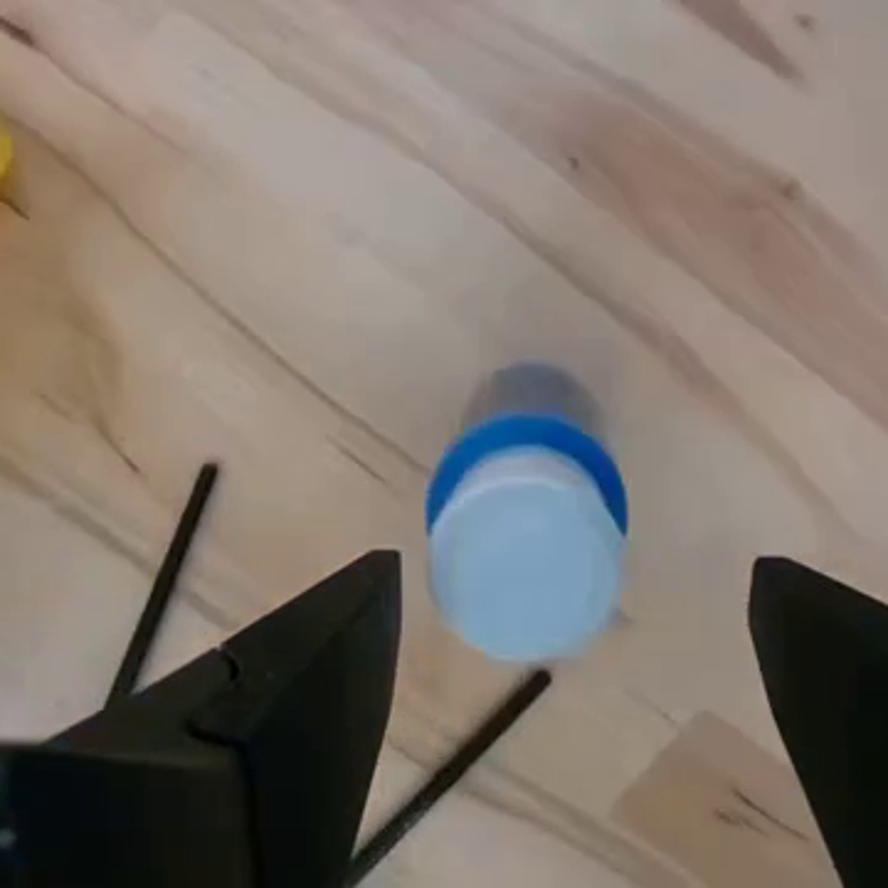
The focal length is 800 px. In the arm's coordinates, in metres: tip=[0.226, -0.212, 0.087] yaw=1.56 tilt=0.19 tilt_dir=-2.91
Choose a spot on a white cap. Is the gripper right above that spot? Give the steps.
White cap: at (529, 541)
Spot straight below the gripper: (578, 568)
Offset right in the image ~ -0.007 m
Offset up in the image ~ 0.003 m
Image right, in the arm's axes = (cos(yaw), sin(yaw)) = (cos(1.56), sin(1.56)) = (0.011, 1.000)
Image up, in the arm's axes = (-sin(yaw), cos(yaw)) = (-1.000, 0.011)
Move = offset right * image right + offset up * image up = -0.007 * (0.011, 1.000) + 0.003 * (-1.000, 0.011) = (-0.003, -0.007) m
Target = tip + move = (0.226, -0.212) + (-0.003, -0.007) = (0.223, -0.219) m
Distance to move = sqrt((-0.003)**2 + (-0.007)**2) = 0.008 m
Lined up (within 0.02 m)? 0.008 < 0.02, so yes
